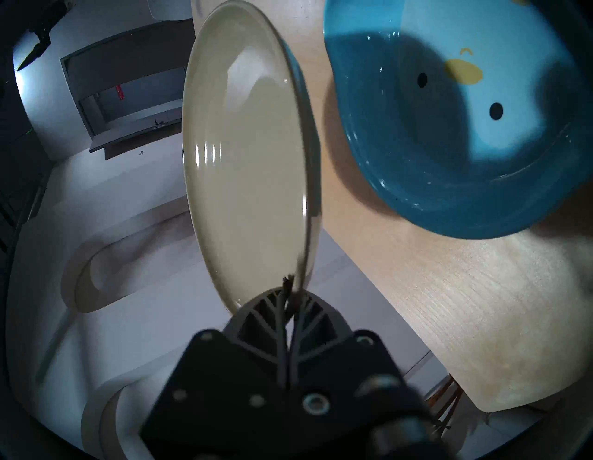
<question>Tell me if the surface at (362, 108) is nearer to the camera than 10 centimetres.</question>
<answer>No.</answer>
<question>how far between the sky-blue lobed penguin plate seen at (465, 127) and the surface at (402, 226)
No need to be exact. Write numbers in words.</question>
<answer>Fifteen centimetres.</answer>
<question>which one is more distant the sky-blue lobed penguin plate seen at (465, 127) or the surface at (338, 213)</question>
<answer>The surface at (338, 213).</answer>
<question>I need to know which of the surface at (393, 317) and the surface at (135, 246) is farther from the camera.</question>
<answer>The surface at (135, 246).</answer>
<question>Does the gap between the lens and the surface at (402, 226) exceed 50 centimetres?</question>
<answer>No.</answer>
